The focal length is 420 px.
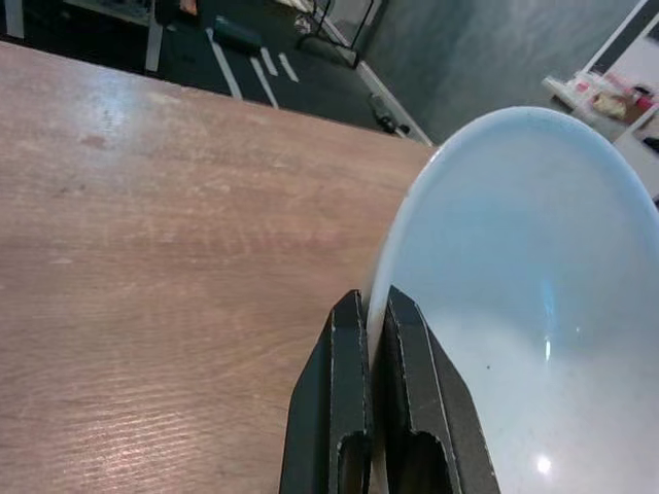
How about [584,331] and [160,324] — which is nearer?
[584,331]

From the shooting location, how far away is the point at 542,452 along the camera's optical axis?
13.6cm

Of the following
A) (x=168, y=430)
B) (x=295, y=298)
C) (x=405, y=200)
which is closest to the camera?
(x=405, y=200)

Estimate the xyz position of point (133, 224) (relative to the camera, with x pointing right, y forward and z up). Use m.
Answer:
(-0.123, 0.260, 0.012)

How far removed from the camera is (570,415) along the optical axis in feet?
0.472

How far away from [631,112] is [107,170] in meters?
1.595

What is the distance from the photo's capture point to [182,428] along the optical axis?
18.7 centimetres

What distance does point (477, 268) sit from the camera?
14.0cm

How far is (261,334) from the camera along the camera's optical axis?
240 millimetres

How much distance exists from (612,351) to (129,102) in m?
0.382

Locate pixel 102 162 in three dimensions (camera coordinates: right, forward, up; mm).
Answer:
(-159, 291, 57)

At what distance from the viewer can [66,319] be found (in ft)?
0.656

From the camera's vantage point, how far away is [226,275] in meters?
0.262

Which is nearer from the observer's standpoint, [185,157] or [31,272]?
[31,272]

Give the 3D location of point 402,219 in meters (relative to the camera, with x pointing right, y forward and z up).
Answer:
(0.015, 0.090, 0.005)

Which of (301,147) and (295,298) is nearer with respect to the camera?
(295,298)

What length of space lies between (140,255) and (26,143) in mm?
116

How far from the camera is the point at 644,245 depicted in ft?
0.471

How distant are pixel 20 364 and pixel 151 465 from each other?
2.77 inches

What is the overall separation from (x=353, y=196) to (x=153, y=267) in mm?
211

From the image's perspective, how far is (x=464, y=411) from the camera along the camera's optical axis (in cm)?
6.9

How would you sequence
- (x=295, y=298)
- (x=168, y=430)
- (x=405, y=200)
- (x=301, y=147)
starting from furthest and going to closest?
(x=301, y=147) > (x=295, y=298) > (x=168, y=430) > (x=405, y=200)

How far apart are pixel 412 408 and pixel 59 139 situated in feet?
1.035
